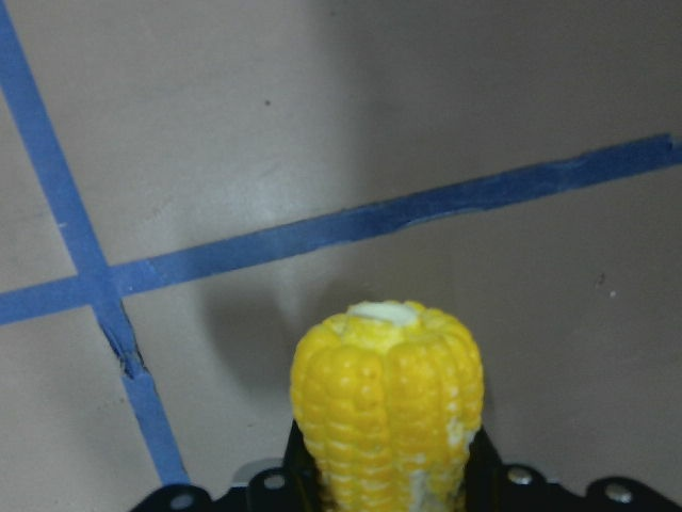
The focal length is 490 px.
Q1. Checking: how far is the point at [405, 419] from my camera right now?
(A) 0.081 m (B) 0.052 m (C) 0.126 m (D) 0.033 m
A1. C

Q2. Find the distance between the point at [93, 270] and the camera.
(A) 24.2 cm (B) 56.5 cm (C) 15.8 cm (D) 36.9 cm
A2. C

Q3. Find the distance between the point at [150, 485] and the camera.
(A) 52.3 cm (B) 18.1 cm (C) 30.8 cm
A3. B

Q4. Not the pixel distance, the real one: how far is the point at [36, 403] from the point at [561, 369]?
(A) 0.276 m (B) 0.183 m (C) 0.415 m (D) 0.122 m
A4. B

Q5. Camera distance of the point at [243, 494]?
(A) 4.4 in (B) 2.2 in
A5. A

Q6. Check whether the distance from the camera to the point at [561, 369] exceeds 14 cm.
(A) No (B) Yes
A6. B

